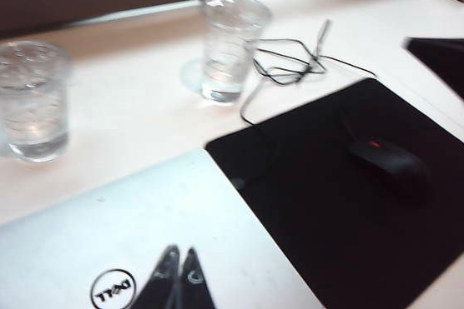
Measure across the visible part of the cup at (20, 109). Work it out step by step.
Physical span ≈ 13.8 cm
Edge pixels: (20, 41), (20, 157)
Span in pixels = 157 - 41 = 116 px
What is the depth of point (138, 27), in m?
0.709
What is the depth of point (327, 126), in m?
0.571
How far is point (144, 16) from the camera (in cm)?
74.3
